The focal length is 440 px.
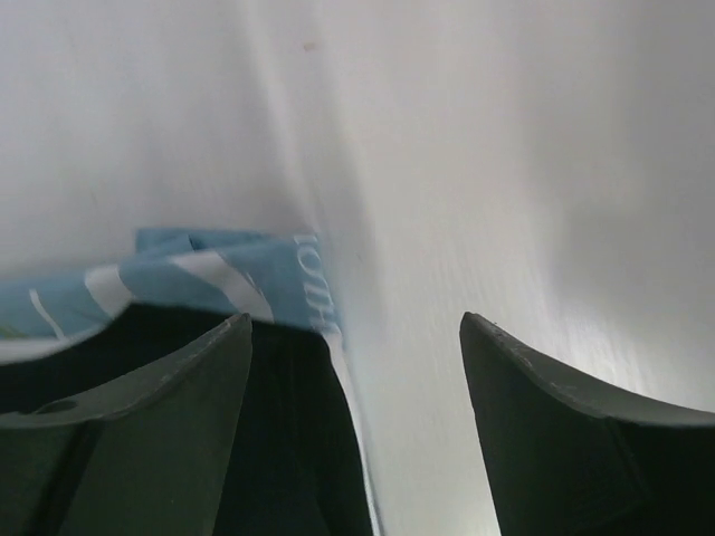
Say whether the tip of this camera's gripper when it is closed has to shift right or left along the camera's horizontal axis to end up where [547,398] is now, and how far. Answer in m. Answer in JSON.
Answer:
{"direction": "right", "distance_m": 0.037}

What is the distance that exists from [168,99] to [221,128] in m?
0.034

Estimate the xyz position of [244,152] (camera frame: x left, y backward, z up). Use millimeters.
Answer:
(63, -233, 61)

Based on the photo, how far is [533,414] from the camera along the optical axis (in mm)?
89

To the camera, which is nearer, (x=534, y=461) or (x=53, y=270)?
(x=534, y=461)

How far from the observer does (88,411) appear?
68mm

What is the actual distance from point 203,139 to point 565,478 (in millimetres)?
226

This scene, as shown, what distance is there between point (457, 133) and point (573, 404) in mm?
172

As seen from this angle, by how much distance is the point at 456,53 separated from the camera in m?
0.214

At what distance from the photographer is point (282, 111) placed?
22.7 cm

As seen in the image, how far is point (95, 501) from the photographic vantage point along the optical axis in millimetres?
64

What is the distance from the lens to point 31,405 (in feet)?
0.705

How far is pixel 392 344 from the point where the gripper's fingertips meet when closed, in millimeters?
97

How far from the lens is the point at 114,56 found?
0.768 ft

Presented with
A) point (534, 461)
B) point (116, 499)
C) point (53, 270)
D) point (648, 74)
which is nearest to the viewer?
point (116, 499)

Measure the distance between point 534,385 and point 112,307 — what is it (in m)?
0.216

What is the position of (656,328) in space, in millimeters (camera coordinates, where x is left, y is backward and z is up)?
(-154, -223, -32)

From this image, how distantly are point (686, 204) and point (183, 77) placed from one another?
26.5cm

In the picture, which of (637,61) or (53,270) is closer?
(637,61)

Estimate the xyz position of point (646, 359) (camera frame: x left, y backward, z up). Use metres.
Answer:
(-0.151, -0.227, -0.049)

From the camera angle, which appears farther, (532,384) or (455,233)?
(455,233)

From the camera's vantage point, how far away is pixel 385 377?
0.244 metres

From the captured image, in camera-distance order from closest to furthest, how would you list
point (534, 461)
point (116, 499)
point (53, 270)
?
point (116, 499) → point (534, 461) → point (53, 270)

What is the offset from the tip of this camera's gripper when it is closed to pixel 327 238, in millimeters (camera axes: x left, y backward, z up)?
(16, -85, 33)

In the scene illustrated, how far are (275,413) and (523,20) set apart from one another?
8.89 inches

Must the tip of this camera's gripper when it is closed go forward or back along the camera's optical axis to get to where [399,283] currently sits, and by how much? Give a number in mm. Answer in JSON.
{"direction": "forward", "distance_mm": 85}

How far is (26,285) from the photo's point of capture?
230mm
